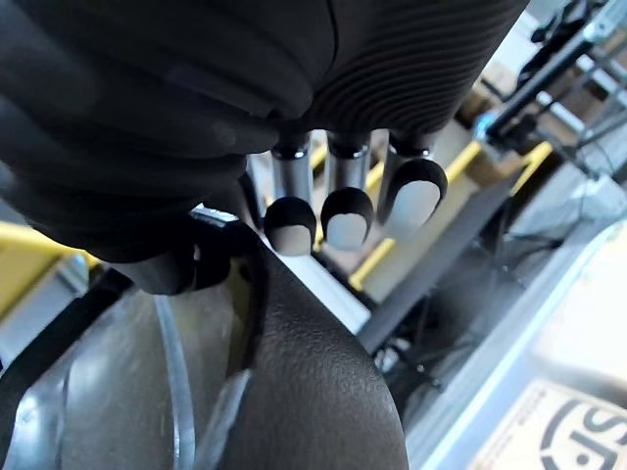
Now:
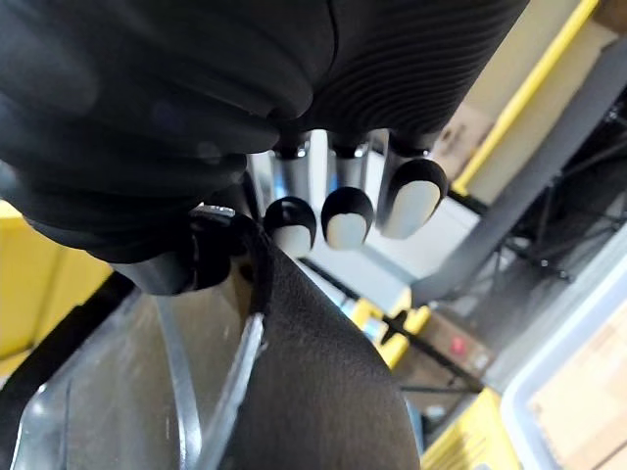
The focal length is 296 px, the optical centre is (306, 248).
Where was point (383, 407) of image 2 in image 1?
on the gripper
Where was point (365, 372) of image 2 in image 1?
on the gripper
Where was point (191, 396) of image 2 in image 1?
moved
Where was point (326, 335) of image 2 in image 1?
on the gripper
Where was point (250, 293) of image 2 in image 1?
on the gripper
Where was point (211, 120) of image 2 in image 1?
on the gripper
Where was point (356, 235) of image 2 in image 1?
moved
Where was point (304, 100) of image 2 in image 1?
on the gripper
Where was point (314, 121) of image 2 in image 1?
on the gripper
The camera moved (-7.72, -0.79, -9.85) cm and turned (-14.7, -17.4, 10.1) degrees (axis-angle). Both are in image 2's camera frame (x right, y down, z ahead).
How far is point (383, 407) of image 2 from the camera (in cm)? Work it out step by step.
Match in image 1: it moves with the camera, so can't triangulate
Estimated depth ≈ 8.0 cm
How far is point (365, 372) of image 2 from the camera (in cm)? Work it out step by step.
Match in image 1: it moves with the camera, so can't triangulate
Estimated depth ≈ 8.3 cm
